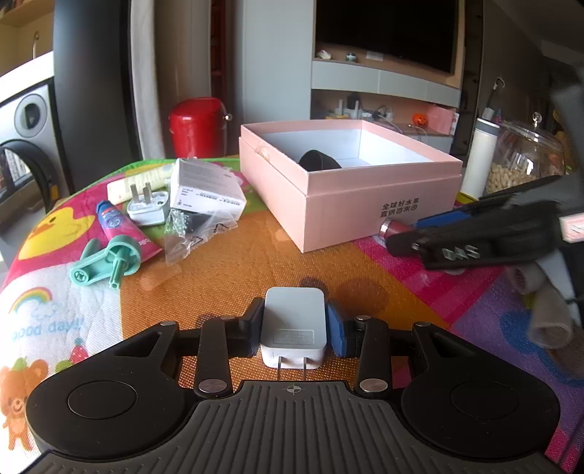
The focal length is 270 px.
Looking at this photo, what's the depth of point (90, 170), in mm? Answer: 905 millimetres
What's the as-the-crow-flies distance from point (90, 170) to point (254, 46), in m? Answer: 1.116 metres
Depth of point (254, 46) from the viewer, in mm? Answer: 1287 millimetres
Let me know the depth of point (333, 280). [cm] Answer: 19.4 centimetres
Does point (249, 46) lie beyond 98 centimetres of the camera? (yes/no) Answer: yes
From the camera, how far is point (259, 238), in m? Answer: 0.235 metres
